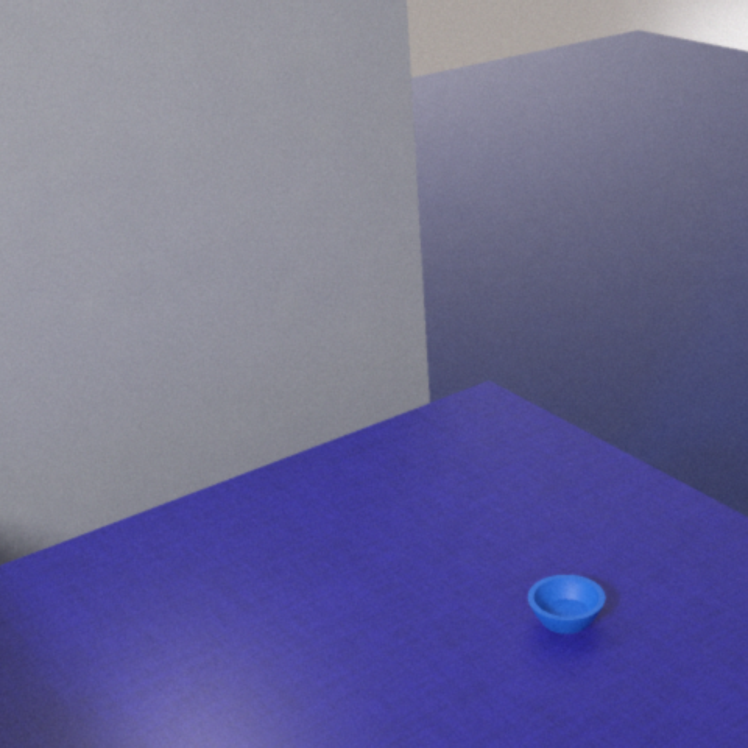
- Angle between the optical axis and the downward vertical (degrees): 64°
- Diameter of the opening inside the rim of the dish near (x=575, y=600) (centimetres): 5.1 centimetres
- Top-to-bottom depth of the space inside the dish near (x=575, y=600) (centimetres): 1.5 centimetres
